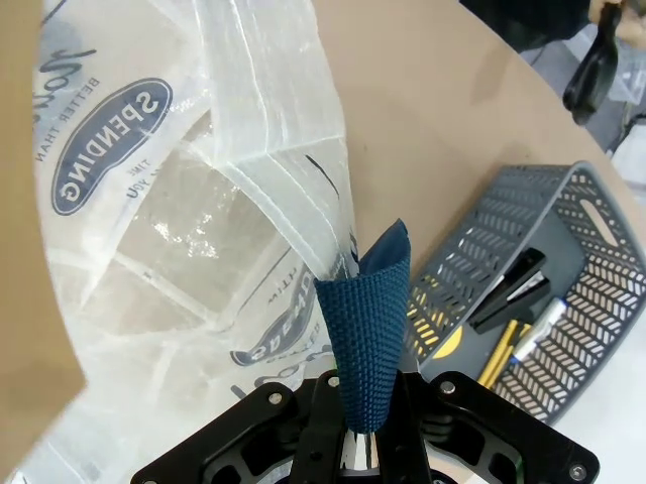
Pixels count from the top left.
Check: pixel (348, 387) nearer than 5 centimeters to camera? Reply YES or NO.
NO.

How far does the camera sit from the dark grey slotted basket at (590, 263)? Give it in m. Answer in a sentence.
The dark grey slotted basket at (590, 263) sits 0.424 meters from the camera.

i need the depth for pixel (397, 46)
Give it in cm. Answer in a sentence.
From the viewpoint of this photo, pixel (397, 46) is 33.9 centimeters away.

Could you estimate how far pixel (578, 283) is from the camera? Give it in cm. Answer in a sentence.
The camera sees pixel (578, 283) at a depth of 43.4 centimeters.

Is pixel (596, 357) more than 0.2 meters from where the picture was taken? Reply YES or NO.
YES.

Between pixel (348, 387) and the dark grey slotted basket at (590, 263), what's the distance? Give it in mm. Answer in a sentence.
The dark grey slotted basket at (590, 263) lies at a distance from pixel (348, 387) of about 503 millimeters.

